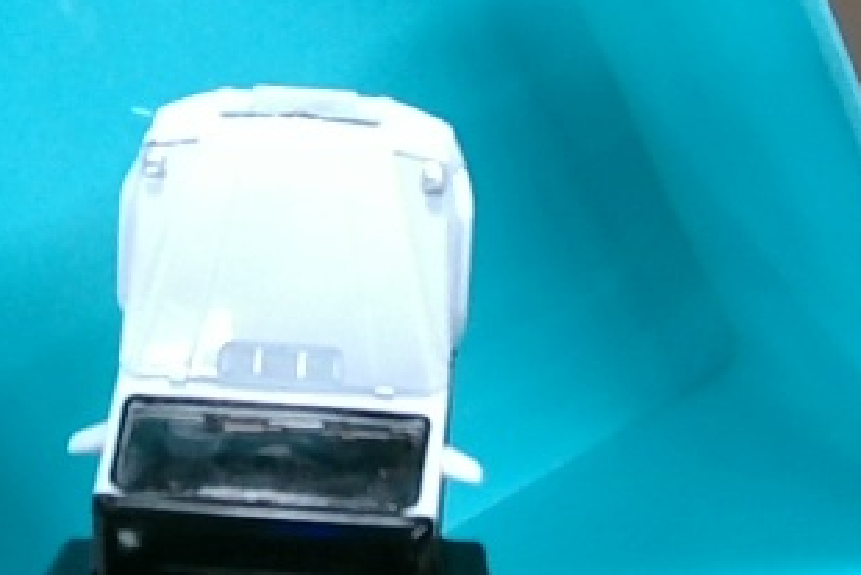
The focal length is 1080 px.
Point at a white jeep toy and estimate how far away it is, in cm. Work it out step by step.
Location: (287, 290)
Edges: (273, 507), (300, 91)
Size in the image = √((300 − 273)² + (507 − 91)²) = 417 px
Actual size ≈ 6.1 cm
Distance = focal length × actual size ÷ size in the image = 1080 × 6.1 ÷ 417 = 15.8 cm
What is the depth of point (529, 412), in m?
0.318
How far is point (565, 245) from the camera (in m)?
0.306
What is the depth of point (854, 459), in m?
0.280
